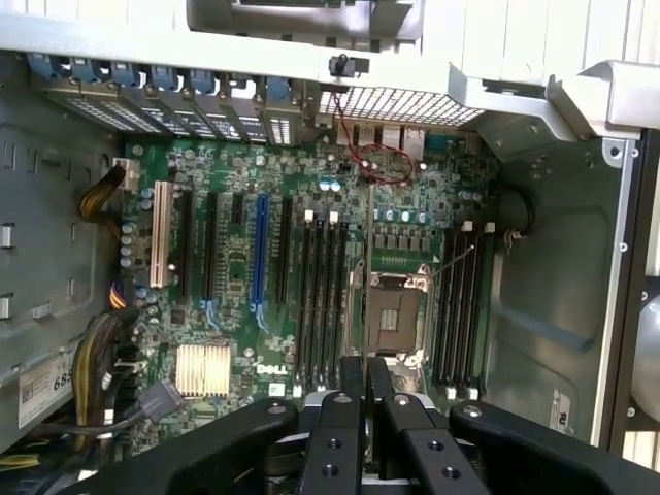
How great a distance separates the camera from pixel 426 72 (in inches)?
7.80

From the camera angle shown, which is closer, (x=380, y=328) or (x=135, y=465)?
(x=135, y=465)

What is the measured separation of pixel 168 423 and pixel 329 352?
0.498ft

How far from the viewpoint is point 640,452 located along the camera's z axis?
39.2 cm

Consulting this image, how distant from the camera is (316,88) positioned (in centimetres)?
21.1

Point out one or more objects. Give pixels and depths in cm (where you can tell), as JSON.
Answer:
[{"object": "ram", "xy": [369, 257]}, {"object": "CPU socket", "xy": [392, 320], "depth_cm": 36.1}]

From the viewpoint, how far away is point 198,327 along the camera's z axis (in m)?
0.347

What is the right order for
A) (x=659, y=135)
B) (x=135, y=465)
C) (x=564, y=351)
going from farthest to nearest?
(x=564, y=351), (x=659, y=135), (x=135, y=465)

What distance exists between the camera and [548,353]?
286 mm

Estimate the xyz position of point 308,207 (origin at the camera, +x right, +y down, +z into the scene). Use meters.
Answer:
(-0.017, -0.038, 0.346)

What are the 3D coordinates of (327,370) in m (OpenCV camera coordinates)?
(-0.001, 0.104, 0.356)

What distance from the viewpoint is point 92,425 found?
10.96 inches

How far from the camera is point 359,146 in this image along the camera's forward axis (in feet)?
1.110

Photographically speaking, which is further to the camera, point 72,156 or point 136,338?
point 136,338

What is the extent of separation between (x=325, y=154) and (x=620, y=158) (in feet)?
0.685

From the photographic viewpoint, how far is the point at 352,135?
333 millimetres

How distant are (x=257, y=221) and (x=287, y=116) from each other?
0.382 ft

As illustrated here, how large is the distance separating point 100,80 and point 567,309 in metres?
0.313
